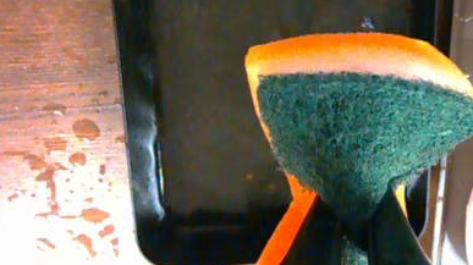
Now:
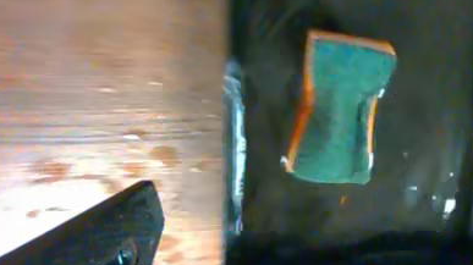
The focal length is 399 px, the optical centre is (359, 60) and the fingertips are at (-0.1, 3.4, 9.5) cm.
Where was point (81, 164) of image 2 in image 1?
[3, 140]
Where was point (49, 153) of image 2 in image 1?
out of view
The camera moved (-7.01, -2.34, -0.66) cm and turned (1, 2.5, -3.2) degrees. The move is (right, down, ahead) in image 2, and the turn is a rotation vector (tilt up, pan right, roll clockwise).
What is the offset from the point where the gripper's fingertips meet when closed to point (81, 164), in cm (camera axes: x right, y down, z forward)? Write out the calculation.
In image 1: (3, 140)
Lens distortion: small
Without the rotation = (3, 140) rotated by (-1, -2.5, 3.2) degrees = (-35, 129)
Parallax in x = -35 - 81 = -116 px
Pixels from centre = -35 - 359 = -394 px
Depth = (focal length * move right - pixels from centre * move ahead) / parallax = (399 * (-7.01) - (-394) * (-0.66)) / (-116) = (-2796.99 - 260.04) / (-116) = -3057.03 / (-116) = 26.4 cm
Right of the camera ~ -18.7 cm
Down from the camera ~ 7.0 cm
Offset = (right, down, depth) - fingertips = (-18.7, 7.0, 26.4) - (-0.1, 3.4, 9.5) = (-18.6, 3.6, 16.9) cm
Between the fingers? no
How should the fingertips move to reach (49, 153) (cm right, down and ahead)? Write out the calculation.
In image 1: out of view, so can't triangulate
Depth by eye ~ 25.3 cm
Right of the camera ~ -20.0 cm
Down from the camera ~ 6.0 cm
Offset = (right, down, depth) - fingertips = (-20.0, 6.0, 25.3) - (-0.1, 3.4, 9.5) = (-19.9, 2.6, 15.8) cm
Between the fingers? no
